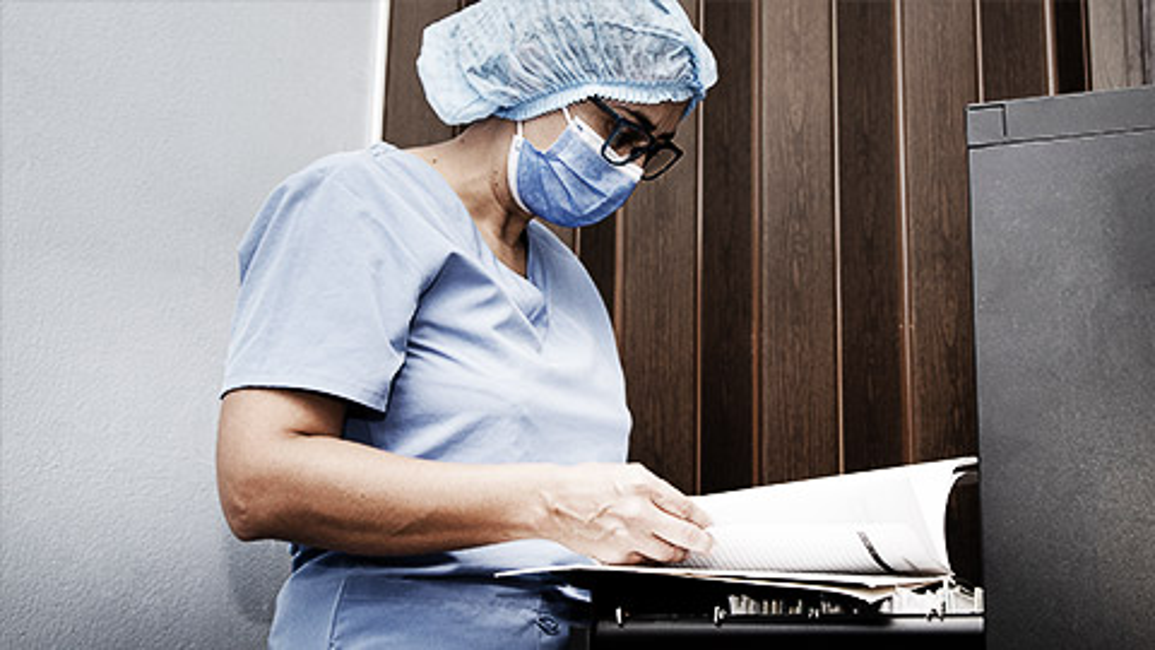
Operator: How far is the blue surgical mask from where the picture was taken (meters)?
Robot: around 1.50 m
